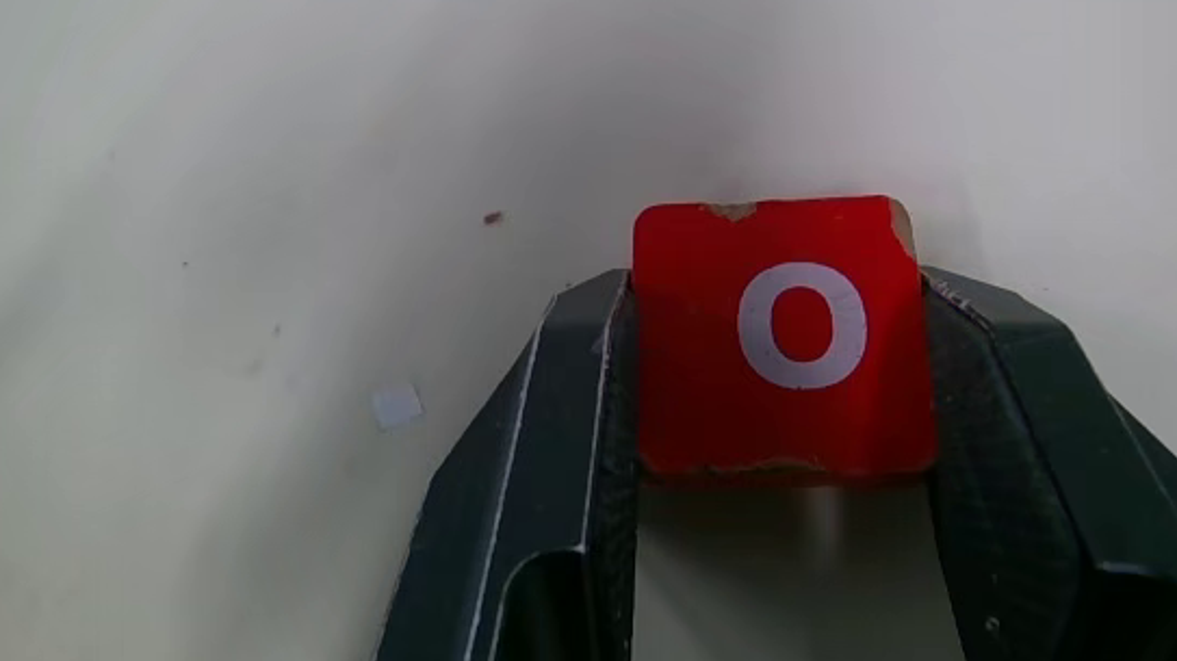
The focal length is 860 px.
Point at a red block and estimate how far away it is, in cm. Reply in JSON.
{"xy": [781, 308], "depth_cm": 9.3}
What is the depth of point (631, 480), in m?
0.085
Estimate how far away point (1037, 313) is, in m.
0.081
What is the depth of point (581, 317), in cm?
8.6
